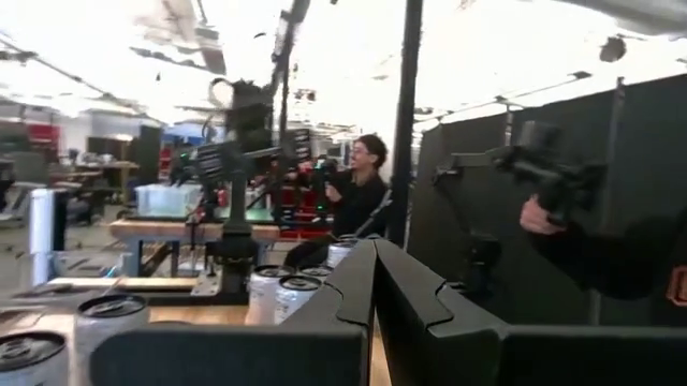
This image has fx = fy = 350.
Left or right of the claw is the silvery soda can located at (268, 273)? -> left
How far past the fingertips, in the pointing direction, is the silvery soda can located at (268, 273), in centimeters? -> about 30.0 cm
